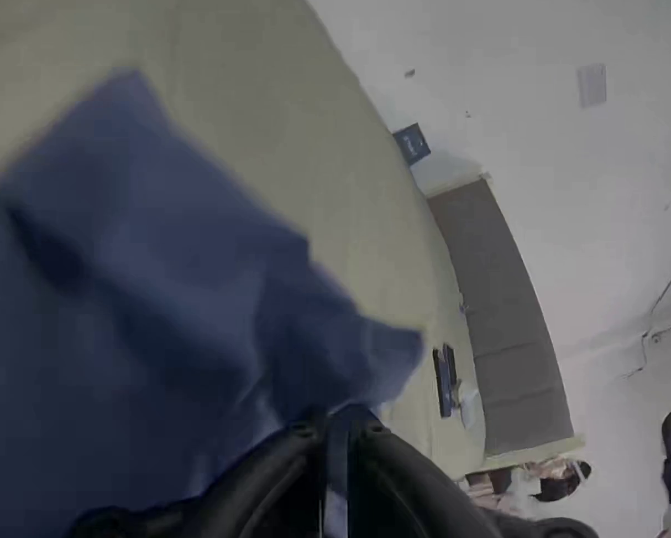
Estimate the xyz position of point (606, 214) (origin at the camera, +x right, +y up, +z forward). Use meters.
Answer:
(1.793, 0.382, 1.557)

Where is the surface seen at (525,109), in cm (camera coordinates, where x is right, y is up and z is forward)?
(81.2, 69.3, 107.9)

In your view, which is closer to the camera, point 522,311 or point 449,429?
point 449,429

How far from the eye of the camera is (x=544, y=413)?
2.406ft

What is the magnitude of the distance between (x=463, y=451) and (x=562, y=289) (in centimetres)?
247.3

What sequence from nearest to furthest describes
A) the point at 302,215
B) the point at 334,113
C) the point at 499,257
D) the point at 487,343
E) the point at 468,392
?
1. the point at 302,215
2. the point at 334,113
3. the point at 468,392
4. the point at 487,343
5. the point at 499,257

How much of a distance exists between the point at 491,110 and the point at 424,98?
1.004 feet

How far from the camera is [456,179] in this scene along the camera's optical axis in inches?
54.50

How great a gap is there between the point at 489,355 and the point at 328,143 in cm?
83.1

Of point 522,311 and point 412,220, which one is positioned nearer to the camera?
point 412,220

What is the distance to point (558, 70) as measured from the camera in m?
0.893

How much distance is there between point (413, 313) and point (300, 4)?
0.831 meters

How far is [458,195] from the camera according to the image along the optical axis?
4.333 ft

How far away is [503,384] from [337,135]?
85.0 cm

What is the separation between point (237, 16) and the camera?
0.282 m

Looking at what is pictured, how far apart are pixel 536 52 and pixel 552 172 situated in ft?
2.266

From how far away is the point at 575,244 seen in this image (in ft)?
5.965

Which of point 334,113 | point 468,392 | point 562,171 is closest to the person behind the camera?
point 334,113

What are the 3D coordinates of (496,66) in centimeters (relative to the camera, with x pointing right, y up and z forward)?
(60.5, 78.0, 93.5)

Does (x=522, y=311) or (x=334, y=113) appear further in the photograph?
(x=522, y=311)

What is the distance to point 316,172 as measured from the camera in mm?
354

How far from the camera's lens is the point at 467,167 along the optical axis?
135.8cm

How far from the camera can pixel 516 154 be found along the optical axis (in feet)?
4.180
